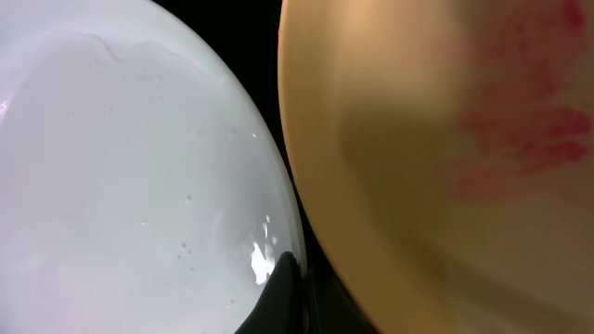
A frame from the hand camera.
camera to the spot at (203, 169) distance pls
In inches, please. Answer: About 4.5in.
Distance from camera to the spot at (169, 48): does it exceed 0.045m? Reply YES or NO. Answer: YES.
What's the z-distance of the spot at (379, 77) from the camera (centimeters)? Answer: About 8.6cm.
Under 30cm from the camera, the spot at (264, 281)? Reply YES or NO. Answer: YES.
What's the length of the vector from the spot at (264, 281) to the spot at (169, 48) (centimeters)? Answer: About 9.1cm.
